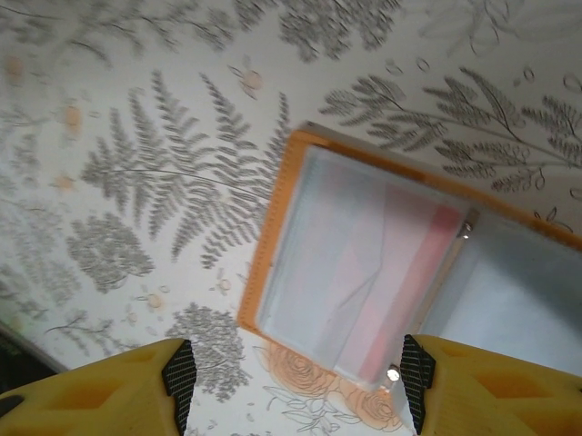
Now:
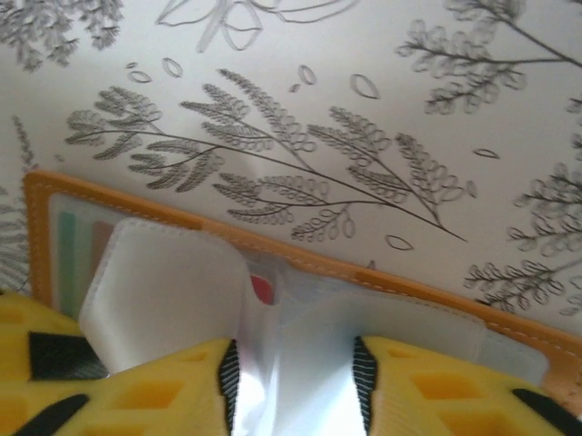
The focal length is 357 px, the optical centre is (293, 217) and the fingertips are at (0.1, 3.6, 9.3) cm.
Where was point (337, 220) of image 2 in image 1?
[531, 176]
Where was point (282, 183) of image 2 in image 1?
[492, 148]
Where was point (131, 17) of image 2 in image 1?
[398, 31]
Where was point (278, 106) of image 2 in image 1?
[500, 95]
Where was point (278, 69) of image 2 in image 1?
[506, 70]
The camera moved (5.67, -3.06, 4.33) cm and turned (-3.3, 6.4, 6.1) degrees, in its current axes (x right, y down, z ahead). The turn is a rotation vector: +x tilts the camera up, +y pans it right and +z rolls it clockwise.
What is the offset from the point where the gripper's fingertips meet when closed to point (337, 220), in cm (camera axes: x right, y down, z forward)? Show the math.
In image 1: (531, 176)
Lens distortion: small
Corrected for the turn = (531, 176) rotated by (3.3, -6.4, -6.1) degrees = (473, 137)
Parallax in x = 473 - 337 = 136 px
Pixels from centre = 473 - 293 = 180 px
Depth = (focal length * move right - pixels from centre * move ahead) / parallax = (357 * 5.67 - 180 * 4.33) / 136 = (2024.19 - 779.4) / 136 = 1244.79 / 136 = 9.2 cm
Right of the camera = (x - centre x) * depth / focal length = (337 - 293) * 9.2 / 357 = 1.1 cm
Down from the camera = (y - centre y) * depth / focal length = (220 - 217) * 9.2 / 357 = 0.1 cm
Offset = (right, down, depth) - fingertips = (1.1, 0.1, 9.2) - (0.1, 3.6, 9.3) = (1.0, -3.5, -0.1) cm
Would the fingertips close on that exact spot? no
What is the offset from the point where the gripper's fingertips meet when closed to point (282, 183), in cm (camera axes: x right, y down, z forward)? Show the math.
In image 1: (492, 148)
Lens distortion: small
Corrected for the turn = (492, 148) rotated by (3.3, -6.4, -6.1) degrees = (436, 113)
Parallax in x = 436 - 282 = 154 px
Pixels from centre = 436 - 293 = 143 px
Depth = (focal length * move right - pixels from centre * move ahead) / parallax = (357 * 5.67 - 143 * 4.33) / 154 = (2024.19 - 619.19) / 154 = 1405 / 154 = 9.1 cm
Right of the camera = (x - centre x) * depth / focal length = (282 - 293) * 9.1 / 357 = -0.3 cm
Down from the camera = (y - centre y) * depth / focal length = (183 - 217) * 9.1 / 357 = -0.9 cm
Offset = (right, down, depth) - fingertips = (-0.3, -0.9, 9.1) - (0.1, 3.6, 9.3) = (-0.4, -4.5, -0.2) cm
Would the fingertips close on that exact spot? no
